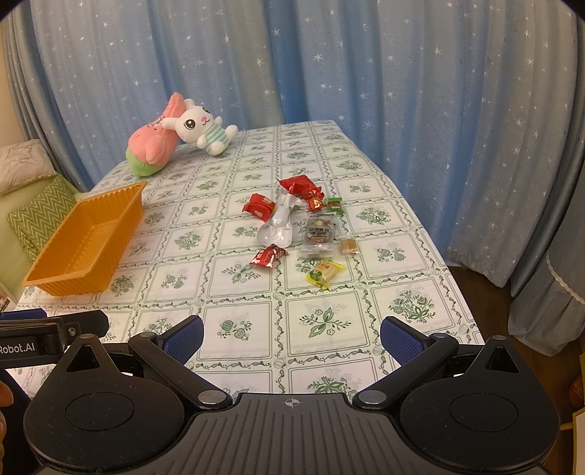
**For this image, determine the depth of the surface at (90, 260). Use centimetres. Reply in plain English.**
Looking through the camera, the surface at (90, 260) is about 43.2 centimetres away.

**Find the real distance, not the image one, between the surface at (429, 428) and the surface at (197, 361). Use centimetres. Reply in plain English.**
Straight-line distance, the surface at (429, 428) to the surface at (197, 361): 27.6 centimetres.

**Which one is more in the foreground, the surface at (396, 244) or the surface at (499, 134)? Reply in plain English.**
The surface at (396, 244) and the surface at (499, 134) differ in depth, and the closer of them is the surface at (396, 244).

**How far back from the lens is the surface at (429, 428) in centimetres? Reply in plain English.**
Along the camera's viewing axis, the surface at (429, 428) is 4.3 centimetres out.

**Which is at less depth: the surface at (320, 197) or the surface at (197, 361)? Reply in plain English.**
Comparing the surface at (320, 197) with the surface at (197, 361), the nearer to the camera is the surface at (197, 361).

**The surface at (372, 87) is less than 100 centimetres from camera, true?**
Yep

